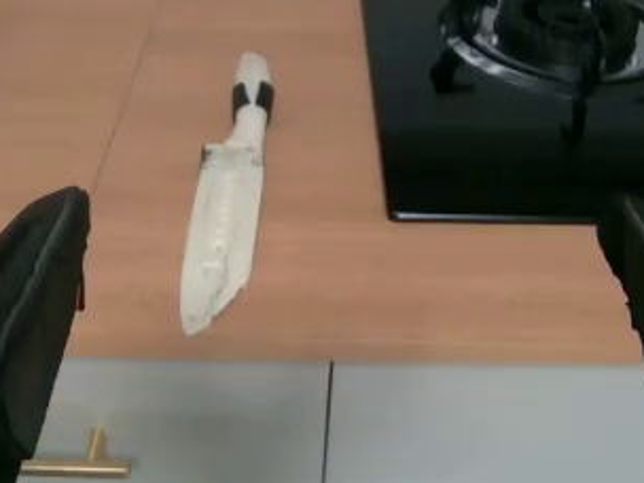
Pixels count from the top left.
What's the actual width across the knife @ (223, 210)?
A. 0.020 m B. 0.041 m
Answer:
B
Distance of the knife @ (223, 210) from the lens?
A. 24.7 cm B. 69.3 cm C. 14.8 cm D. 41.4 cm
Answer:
D
